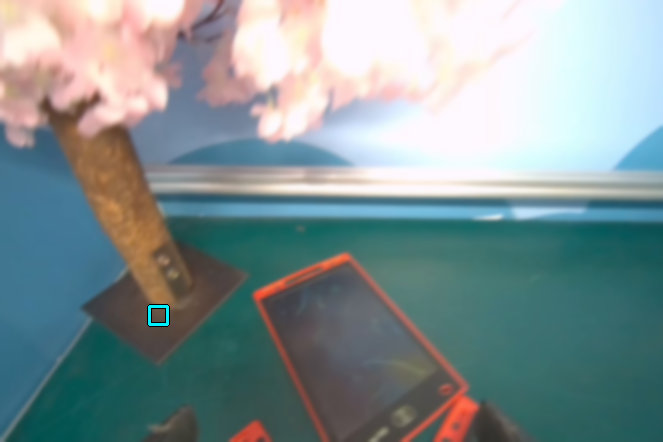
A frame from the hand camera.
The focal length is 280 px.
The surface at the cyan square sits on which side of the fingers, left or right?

left

